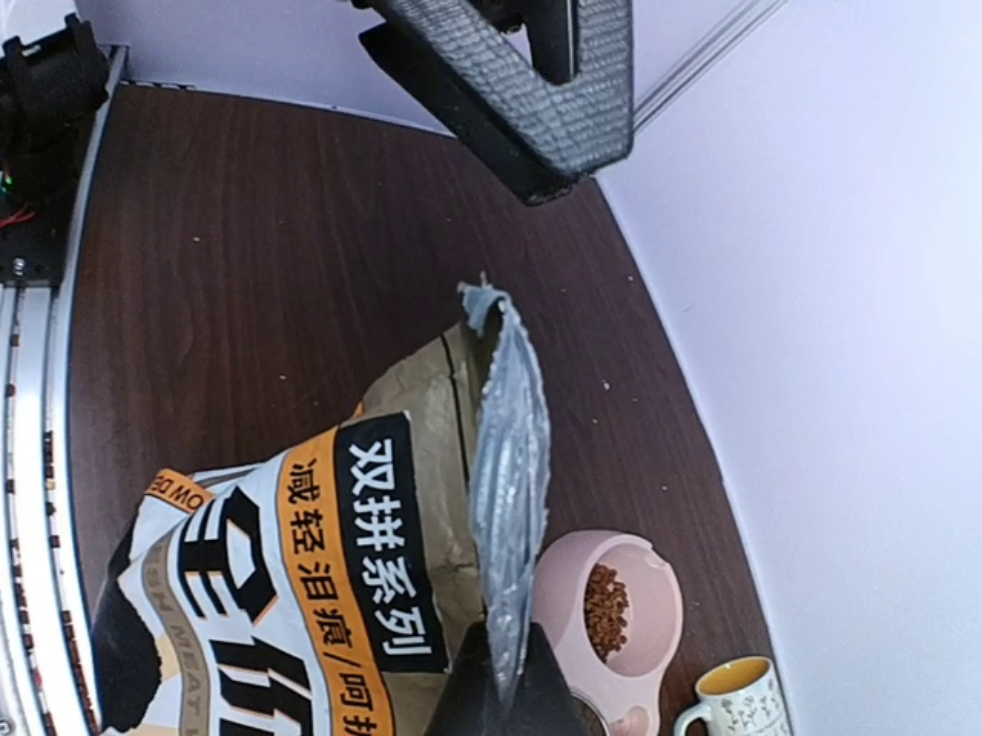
Need the left-right offset of the pink double bowl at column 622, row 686 wrt the fingertips. Use inches. Just the number. Use signs: + is right. 3.9
According to the camera on the gripper, do we move up or down to point at the pink double bowl? down
What's the forward offset of the pink double bowl from the fingertips along the tool axis? Use inches. Just the number. 6.5
